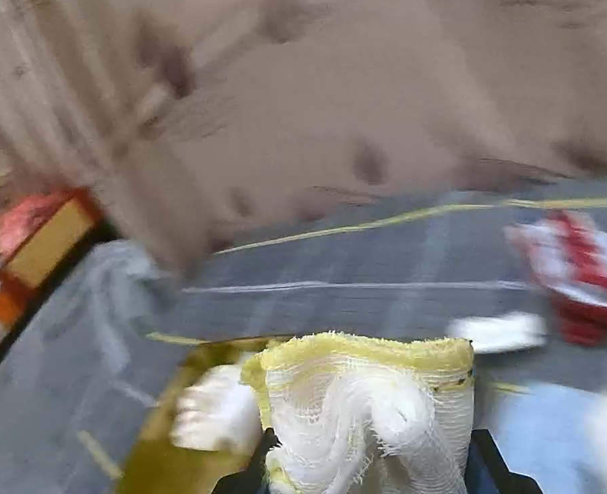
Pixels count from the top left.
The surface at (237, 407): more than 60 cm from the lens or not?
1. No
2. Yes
1
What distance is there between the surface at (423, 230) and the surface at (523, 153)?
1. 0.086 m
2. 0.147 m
2
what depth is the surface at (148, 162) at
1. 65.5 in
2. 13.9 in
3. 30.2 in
3
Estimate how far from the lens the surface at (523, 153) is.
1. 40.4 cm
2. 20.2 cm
1
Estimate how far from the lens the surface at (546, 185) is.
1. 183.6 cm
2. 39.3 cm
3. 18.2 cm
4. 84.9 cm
2
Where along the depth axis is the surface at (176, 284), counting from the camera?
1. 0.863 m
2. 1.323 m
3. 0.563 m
1
